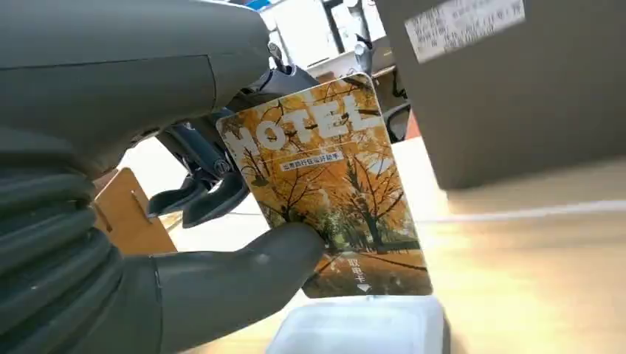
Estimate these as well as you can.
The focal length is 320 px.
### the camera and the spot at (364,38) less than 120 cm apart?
No.

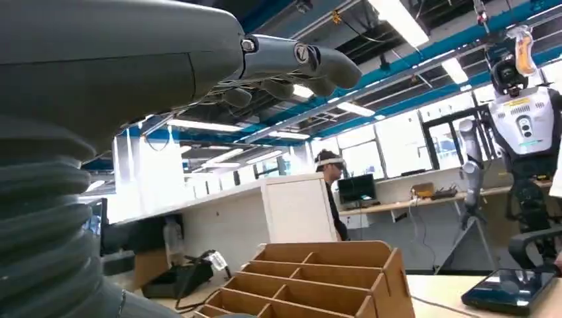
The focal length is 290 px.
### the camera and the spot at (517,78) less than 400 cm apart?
Yes.

